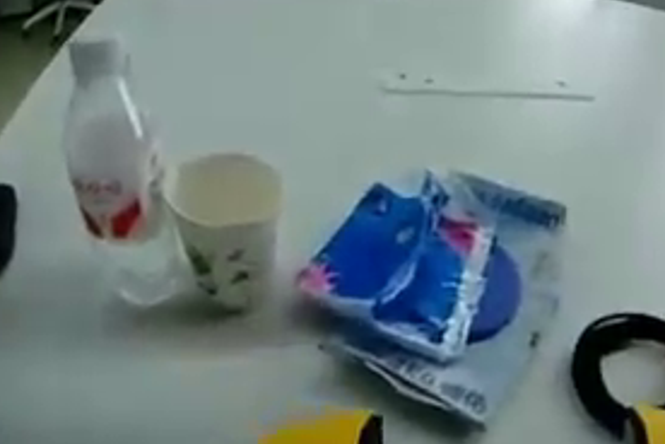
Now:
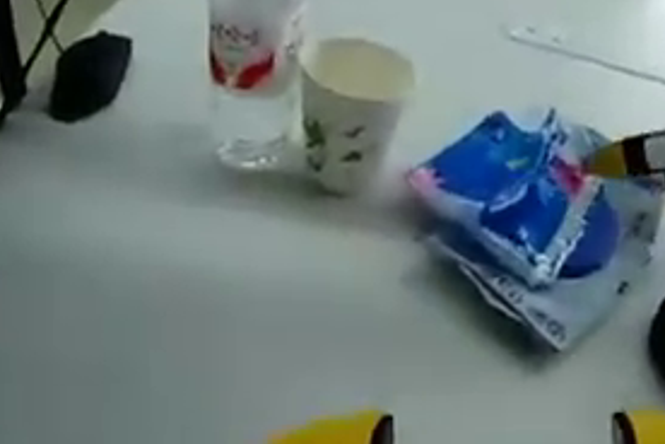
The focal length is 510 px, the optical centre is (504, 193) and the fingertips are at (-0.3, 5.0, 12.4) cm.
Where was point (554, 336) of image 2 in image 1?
[475, 408]
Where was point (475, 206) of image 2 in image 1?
[367, 304]
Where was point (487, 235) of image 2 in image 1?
[385, 326]
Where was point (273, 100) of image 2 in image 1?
[152, 239]
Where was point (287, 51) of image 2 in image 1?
[152, 191]
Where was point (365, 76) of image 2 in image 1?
[233, 200]
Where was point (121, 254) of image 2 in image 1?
[56, 418]
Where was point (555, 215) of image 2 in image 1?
[452, 282]
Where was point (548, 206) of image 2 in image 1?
[443, 274]
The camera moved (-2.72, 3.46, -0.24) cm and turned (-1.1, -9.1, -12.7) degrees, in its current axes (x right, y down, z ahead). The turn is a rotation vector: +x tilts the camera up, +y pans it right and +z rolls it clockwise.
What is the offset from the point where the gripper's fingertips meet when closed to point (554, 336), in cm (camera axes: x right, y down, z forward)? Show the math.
Match in image 1: (475, 408)
Lens distortion: too large to triangulate
Estimated depth ≈ 26.5 cm
Right of the camera ≈ 2.7 cm
Down from the camera ≈ 7.6 cm
Offset = (right, down, depth) - fingertips = (2.7, 7.6, 26.5) - (-0.3, 5.0, 12.4) = (3.0, 2.6, 14.1) cm
Between the fingers? no
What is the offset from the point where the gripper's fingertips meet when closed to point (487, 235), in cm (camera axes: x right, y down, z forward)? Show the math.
Match in image 1: (385, 326)
Lens distortion: too large to triangulate
Estimated depth ≈ 27.5 cm
Right of the camera = (x - centre x) * depth / focal length = (487 - 504) * 27.5 / 510 = -0.9 cm
Down from the camera = (y - centre y) * depth / focal length = (235 - 193) * 27.5 / 510 = 2.3 cm
Offset = (right, down, depth) - fingertips = (-0.9, 2.3, 27.5) - (-0.3, 5.0, 12.4) = (-0.6, -2.7, 15.1) cm
Between the fingers? no
